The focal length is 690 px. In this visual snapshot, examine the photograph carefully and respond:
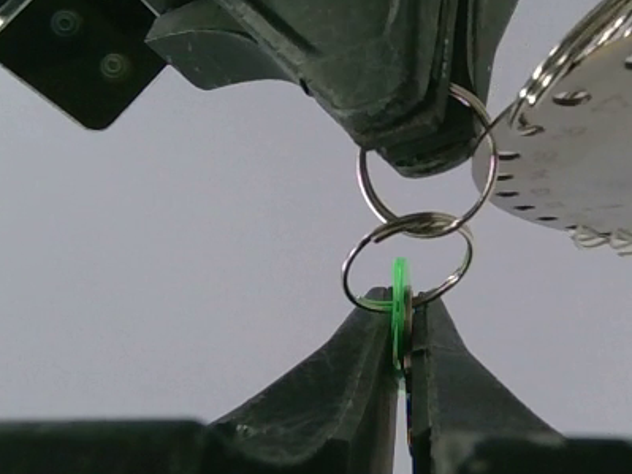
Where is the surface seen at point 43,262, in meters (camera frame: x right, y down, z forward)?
(-0.273, 0.026, 0.754)

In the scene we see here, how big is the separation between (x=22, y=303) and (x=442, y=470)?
772 mm

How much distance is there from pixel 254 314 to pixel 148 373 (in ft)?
0.376

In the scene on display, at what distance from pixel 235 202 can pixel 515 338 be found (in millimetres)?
321

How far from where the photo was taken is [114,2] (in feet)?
0.702

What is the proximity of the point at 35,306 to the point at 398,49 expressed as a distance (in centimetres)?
71.5

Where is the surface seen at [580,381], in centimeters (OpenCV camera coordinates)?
(25.3, 13.9, 62.8)

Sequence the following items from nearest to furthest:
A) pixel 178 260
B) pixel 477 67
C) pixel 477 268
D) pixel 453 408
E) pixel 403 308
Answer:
pixel 453 408 → pixel 477 67 → pixel 403 308 → pixel 477 268 → pixel 178 260

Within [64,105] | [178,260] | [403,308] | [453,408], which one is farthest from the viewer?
[178,260]

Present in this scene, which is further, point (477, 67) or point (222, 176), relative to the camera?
point (222, 176)

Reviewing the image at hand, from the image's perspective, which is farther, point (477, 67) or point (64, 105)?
point (64, 105)

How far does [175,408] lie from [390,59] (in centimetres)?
63.7

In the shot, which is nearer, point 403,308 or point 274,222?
point 403,308

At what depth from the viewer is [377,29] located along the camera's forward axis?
3.80 inches

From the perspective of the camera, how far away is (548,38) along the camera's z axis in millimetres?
746

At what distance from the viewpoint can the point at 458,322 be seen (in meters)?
0.664

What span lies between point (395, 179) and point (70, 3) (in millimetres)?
531

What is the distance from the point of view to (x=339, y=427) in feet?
0.255

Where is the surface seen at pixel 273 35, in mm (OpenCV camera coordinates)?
(-6, -32, 111)

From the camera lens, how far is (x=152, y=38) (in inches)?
7.47

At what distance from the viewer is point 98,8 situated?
213 millimetres

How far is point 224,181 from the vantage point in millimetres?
750

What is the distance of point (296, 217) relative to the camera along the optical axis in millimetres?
724
